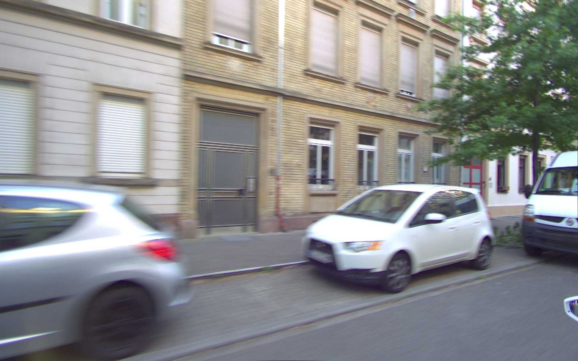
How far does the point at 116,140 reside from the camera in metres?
6.82

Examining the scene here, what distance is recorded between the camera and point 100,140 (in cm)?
669

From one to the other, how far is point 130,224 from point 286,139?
6.57 metres

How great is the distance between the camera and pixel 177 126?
7.35 m

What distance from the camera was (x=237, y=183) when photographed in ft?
27.5

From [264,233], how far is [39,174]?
16.9 ft

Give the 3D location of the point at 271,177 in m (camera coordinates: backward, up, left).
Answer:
(-8.59, 0.13, 0.55)

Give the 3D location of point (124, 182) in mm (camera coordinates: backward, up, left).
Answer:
(-6692, -2, 3763)

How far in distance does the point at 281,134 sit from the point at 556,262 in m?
7.04

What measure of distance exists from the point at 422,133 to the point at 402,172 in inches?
68.1

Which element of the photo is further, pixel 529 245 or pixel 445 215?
pixel 529 245

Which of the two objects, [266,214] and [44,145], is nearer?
[44,145]

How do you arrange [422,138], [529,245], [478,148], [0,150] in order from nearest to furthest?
1. [0,150]
2. [529,245]
3. [478,148]
4. [422,138]

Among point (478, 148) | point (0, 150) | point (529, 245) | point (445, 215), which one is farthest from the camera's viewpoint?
point (478, 148)

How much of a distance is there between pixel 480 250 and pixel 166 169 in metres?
7.03

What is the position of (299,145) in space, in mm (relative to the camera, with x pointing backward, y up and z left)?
(-9180, 1103, -258)

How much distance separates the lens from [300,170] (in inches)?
362

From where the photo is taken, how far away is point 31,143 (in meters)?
5.91

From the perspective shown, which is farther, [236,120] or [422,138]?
[422,138]

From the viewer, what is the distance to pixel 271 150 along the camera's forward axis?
858 centimetres

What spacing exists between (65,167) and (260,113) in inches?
187

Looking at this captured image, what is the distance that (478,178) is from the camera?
14.8m

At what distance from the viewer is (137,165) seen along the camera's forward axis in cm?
707
